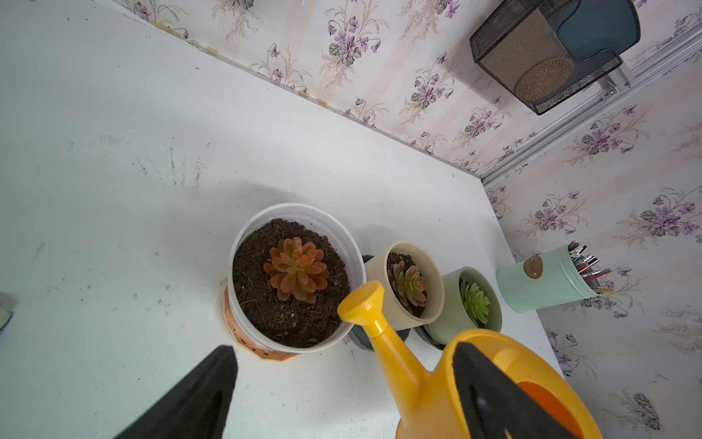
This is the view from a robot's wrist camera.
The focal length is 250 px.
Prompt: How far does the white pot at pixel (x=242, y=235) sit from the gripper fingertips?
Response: 15.8 centimeters

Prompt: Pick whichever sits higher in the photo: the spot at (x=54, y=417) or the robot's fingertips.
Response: the robot's fingertips

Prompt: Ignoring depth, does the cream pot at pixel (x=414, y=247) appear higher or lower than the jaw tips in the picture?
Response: higher

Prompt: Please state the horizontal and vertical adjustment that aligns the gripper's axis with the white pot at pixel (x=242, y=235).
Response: 9.2 centimeters to the left, then 2.5 centimeters down

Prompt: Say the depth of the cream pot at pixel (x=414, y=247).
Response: 35.3 centimeters

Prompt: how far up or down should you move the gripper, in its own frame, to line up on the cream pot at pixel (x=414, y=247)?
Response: 10.9 centimeters down

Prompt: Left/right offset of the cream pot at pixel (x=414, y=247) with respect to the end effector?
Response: 9.7 centimeters to the right

